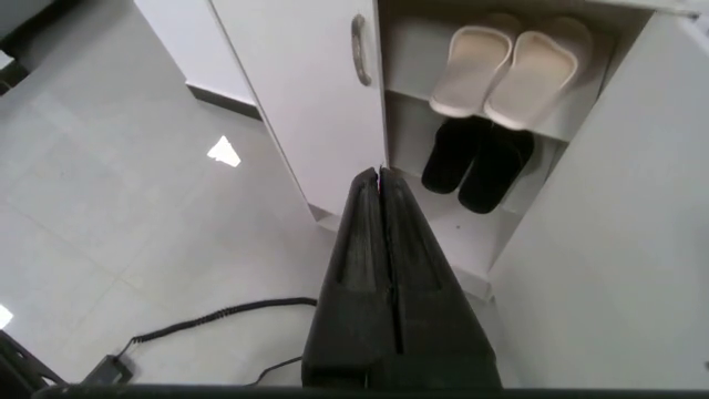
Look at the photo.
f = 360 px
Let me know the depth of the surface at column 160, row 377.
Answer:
about 86.9 cm
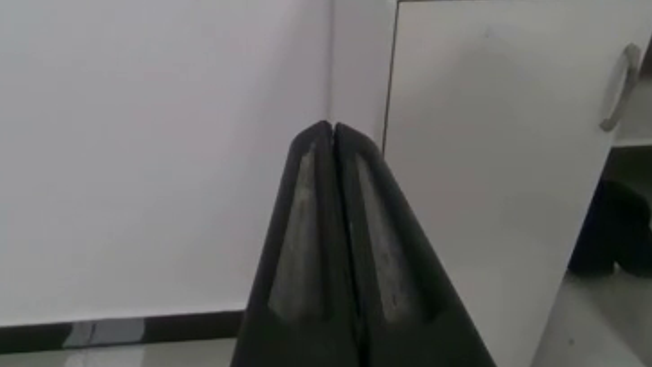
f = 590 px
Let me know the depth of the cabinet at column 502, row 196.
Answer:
about 57.9 cm
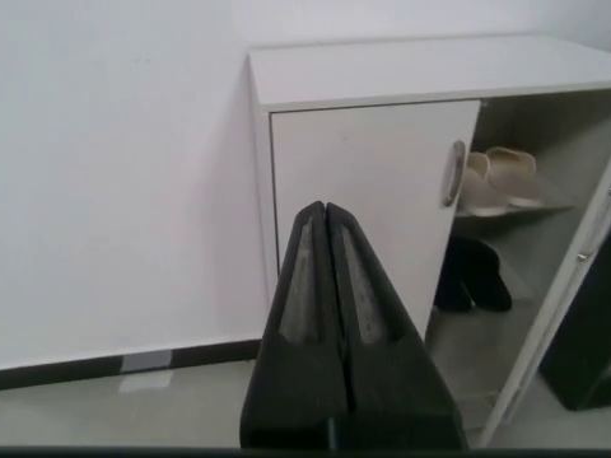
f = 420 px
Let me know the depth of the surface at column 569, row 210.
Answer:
about 62.9 cm
